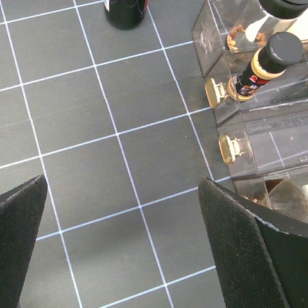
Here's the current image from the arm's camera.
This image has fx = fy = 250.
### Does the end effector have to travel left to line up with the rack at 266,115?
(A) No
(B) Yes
(A)

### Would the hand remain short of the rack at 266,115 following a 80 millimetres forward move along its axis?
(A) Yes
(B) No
(A)

